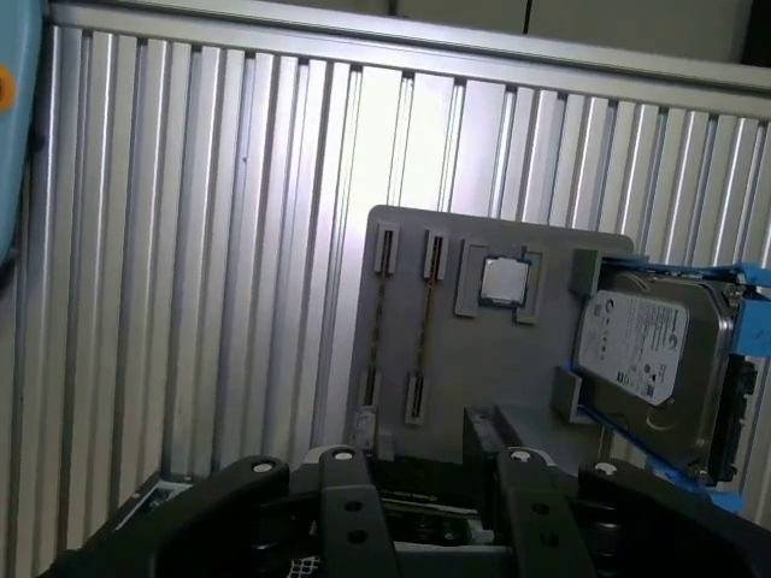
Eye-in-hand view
Operator: Determine whether the processor chip at x=505, y=281 is narrower than 2.2cm. Reply YES or NO.
Robot: NO
Operator: From this vantage point, how far off is the ram at x=376, y=316?
Robot: 36.2cm
